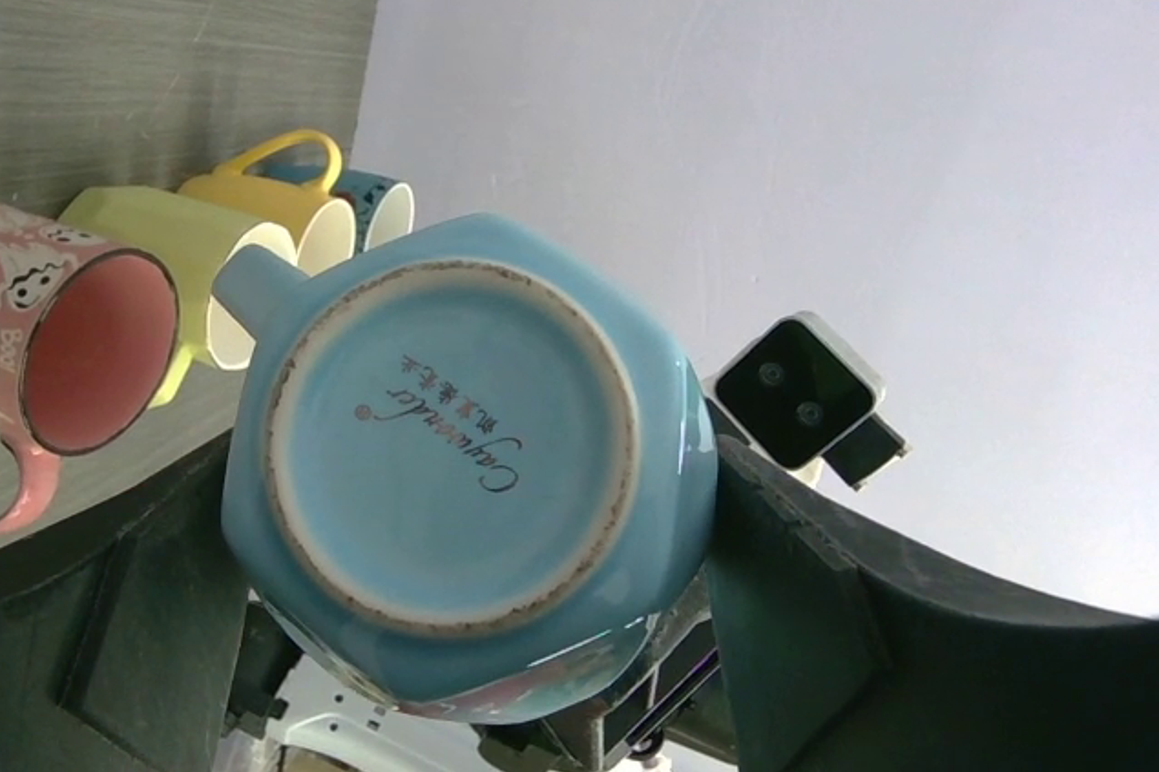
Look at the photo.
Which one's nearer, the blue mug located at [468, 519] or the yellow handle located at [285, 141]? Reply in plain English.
I'd say the blue mug.
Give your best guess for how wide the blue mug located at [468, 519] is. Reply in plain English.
Roughly 6.6 centimetres.
